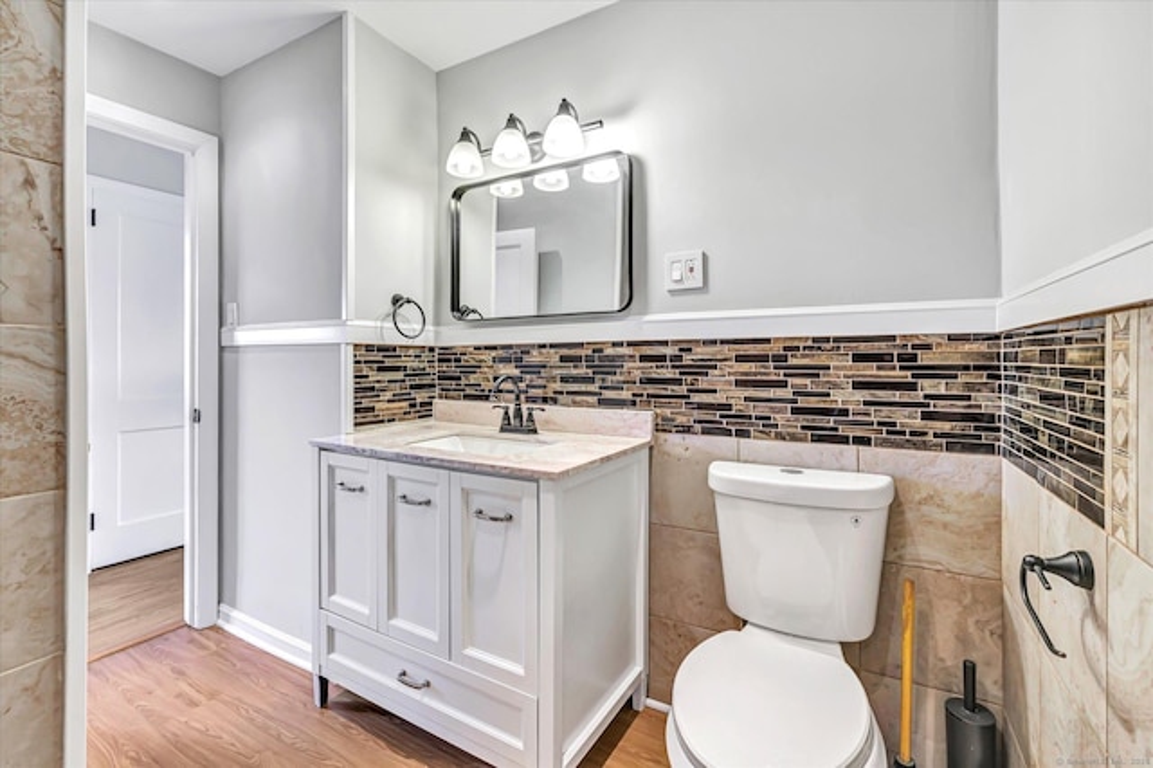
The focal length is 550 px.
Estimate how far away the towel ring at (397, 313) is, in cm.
211.7
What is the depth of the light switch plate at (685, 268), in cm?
172.0
